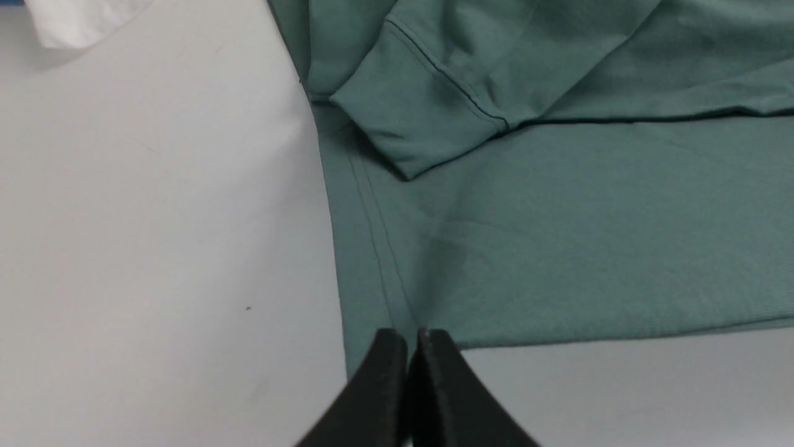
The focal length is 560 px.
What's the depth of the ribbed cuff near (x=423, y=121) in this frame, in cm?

31.7 centimetres

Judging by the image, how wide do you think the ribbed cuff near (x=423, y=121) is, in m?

0.056 metres

